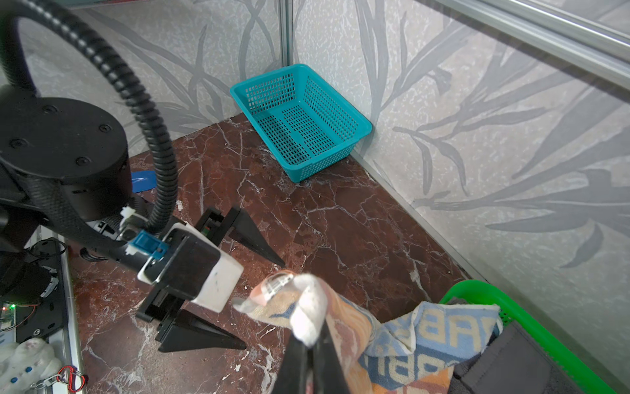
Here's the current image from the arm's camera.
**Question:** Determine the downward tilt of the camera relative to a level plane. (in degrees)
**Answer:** 57

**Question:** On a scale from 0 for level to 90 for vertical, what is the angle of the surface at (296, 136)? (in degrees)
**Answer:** 0

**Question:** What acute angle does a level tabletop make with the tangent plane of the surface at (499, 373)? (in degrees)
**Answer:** 13

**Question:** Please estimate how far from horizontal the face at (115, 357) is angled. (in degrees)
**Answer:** 0

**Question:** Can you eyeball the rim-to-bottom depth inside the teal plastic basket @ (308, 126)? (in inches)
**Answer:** 4.0

